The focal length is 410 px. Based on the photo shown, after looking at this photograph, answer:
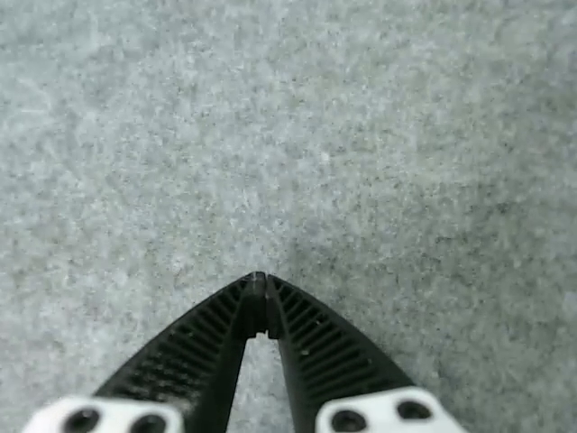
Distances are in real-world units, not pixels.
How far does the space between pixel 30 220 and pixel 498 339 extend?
0.549ft

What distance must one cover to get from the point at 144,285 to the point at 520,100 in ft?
0.465

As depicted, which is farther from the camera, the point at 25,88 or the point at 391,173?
the point at 25,88

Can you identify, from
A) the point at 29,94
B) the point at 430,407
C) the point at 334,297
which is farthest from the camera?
the point at 29,94

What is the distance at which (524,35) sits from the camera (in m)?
0.138

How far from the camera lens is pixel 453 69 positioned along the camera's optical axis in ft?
0.459

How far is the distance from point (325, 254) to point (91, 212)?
87mm

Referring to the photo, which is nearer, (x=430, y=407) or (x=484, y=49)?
(x=430, y=407)

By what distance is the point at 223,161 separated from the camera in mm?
147

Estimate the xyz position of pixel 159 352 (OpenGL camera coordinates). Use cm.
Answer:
(-2.7, -3.1, -9.2)

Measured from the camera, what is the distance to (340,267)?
5.36 inches

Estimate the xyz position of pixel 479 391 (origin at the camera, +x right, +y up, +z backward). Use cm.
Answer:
(6.1, -5.5, -12.6)

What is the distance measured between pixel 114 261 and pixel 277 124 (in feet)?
0.249

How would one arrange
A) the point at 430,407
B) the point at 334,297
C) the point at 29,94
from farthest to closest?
the point at 29,94 > the point at 334,297 > the point at 430,407

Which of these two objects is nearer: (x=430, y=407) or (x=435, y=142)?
(x=430, y=407)

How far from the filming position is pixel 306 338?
0.318 feet

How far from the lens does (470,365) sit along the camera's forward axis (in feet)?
0.418

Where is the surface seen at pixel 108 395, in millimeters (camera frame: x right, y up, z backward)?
(-32, -35, -78)

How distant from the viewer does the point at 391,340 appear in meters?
0.131

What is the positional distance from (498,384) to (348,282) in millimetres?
54

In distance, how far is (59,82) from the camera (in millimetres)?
161

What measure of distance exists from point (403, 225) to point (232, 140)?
6.6 cm

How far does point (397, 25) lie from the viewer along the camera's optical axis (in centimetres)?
14.5
